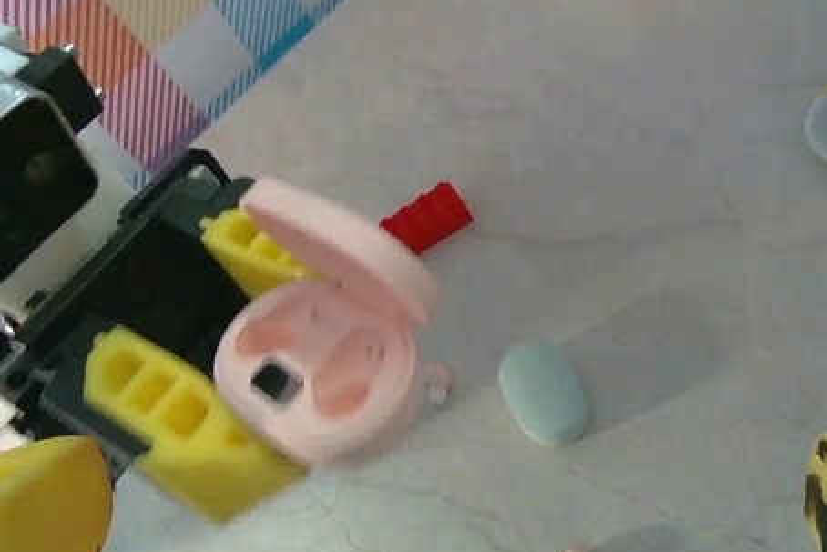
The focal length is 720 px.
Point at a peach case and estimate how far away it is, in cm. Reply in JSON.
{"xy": [316, 365], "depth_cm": 17.1}
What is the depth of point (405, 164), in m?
0.594
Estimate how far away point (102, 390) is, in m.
0.181
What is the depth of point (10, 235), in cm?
17.6
